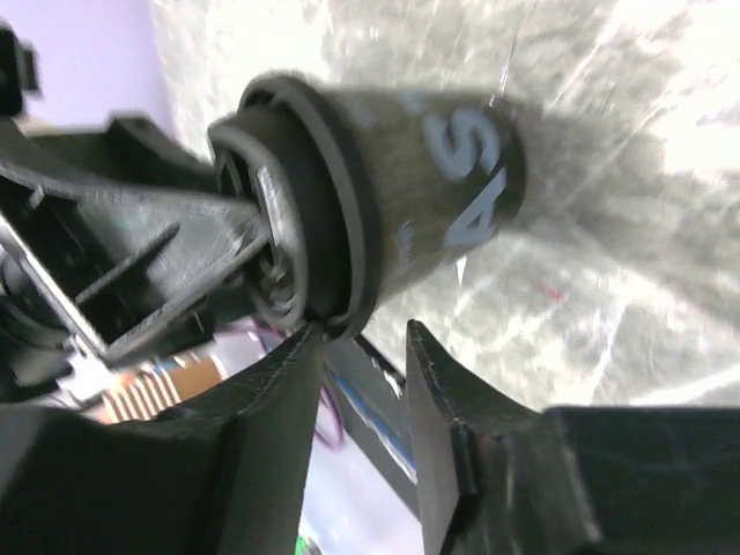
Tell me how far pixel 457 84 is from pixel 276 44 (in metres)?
0.170

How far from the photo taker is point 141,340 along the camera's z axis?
0.167 m

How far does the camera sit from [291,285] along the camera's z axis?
13.8 cm

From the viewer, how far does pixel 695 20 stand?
125mm

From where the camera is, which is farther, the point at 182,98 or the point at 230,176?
the point at 182,98

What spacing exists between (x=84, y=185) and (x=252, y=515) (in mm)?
137

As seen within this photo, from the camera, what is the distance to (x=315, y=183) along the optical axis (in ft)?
0.395

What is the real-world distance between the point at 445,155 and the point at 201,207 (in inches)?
3.30

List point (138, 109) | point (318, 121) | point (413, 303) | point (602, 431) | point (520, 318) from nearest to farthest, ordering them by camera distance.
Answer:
1. point (602, 431)
2. point (318, 121)
3. point (520, 318)
4. point (413, 303)
5. point (138, 109)

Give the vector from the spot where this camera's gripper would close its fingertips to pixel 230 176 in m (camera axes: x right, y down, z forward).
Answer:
(-0.046, -0.052, 0.007)

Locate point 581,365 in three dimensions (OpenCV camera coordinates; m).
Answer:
(0.087, 0.039, 0.194)

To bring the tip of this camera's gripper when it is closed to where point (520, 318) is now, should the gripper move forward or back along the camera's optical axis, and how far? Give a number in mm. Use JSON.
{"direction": "forward", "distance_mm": 65}

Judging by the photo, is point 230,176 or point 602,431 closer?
point 602,431

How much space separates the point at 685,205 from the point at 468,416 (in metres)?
0.115

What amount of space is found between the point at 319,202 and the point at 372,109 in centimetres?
3.3

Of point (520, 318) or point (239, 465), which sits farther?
point (520, 318)

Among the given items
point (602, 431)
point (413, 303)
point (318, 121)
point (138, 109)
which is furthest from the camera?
point (138, 109)

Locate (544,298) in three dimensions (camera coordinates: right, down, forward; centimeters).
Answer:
(7.3, 1.0, 19.9)

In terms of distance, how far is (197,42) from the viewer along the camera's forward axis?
1.405 feet

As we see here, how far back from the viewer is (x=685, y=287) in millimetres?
150

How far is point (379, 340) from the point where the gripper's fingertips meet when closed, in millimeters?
186

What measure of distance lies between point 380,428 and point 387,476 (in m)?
0.055

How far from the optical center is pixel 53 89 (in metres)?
0.524

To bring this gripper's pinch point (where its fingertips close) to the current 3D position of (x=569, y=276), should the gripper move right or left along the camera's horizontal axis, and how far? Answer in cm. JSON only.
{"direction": "right", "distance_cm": 8.3}

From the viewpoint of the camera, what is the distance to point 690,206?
141 mm

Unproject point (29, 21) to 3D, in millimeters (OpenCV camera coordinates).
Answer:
(-374, -271, 483)

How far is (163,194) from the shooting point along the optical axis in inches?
6.18
